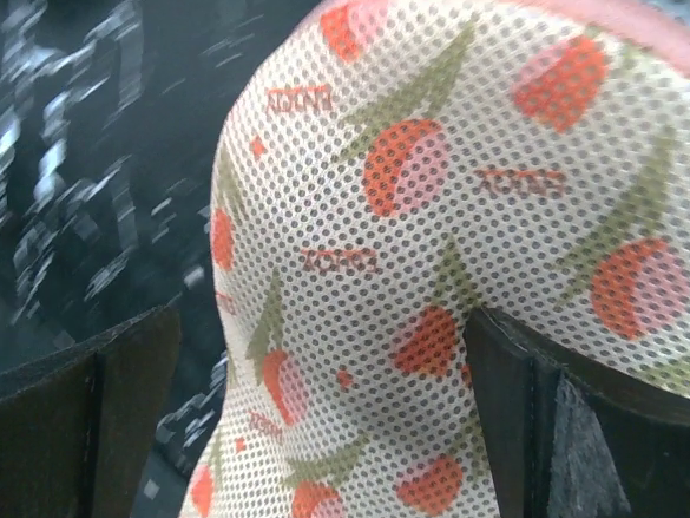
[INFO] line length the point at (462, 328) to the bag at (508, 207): 3.5 cm
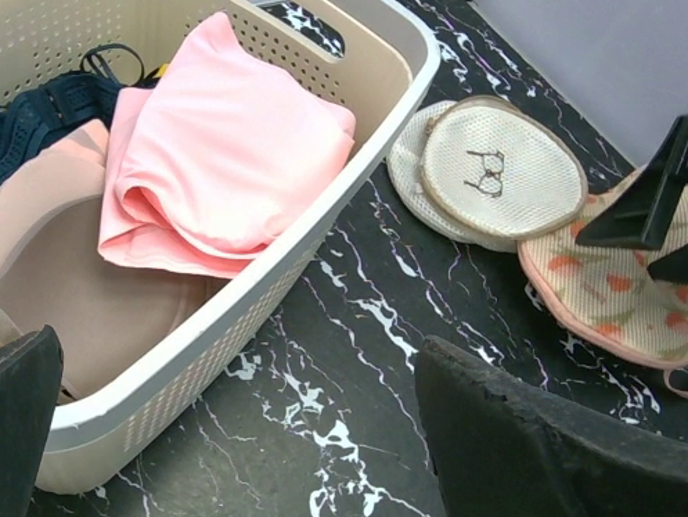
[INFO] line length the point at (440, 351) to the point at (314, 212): 16.5 cm
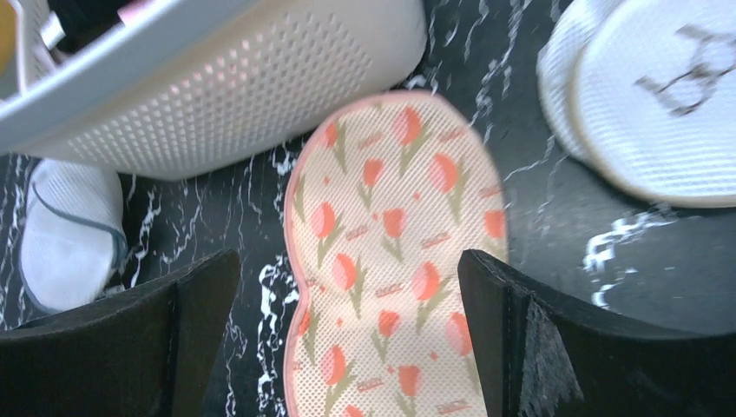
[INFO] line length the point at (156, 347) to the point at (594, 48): 30.4 cm
